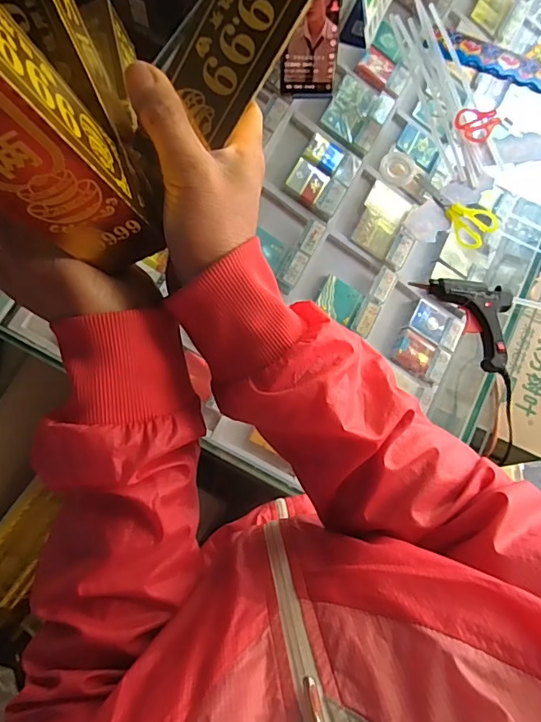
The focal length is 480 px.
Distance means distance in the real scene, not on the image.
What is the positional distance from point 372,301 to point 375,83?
36.5cm

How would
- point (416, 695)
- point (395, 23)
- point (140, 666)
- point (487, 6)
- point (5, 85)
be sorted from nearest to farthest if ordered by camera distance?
point (5, 85)
point (416, 695)
point (140, 666)
point (395, 23)
point (487, 6)

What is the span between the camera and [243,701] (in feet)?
0.663

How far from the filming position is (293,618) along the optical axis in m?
0.242

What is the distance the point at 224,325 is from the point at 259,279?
0.102 ft

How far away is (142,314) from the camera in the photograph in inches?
10.07

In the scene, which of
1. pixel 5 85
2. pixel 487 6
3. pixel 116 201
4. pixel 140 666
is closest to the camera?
pixel 5 85

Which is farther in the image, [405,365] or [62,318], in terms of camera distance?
[405,365]

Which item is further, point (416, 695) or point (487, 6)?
point (487, 6)

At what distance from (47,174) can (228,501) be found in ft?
3.551

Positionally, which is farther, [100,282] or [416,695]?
[100,282]

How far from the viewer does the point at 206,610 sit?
0.266 m

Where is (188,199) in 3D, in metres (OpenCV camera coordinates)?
(-0.040, -0.079, 0.232)

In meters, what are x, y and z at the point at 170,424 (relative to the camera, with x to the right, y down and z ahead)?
(-0.054, 0.035, 0.259)

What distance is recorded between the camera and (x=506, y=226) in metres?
0.825

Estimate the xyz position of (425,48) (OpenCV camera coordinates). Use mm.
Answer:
(222, -447, 681)

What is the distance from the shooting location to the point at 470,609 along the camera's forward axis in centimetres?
20.6

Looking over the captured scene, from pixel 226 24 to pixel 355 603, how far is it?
0.287 m

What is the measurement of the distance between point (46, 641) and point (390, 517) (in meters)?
0.207

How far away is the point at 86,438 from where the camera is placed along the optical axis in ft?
0.793

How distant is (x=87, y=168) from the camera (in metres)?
0.190

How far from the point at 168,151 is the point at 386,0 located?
0.653 meters

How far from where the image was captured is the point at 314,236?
0.711 meters
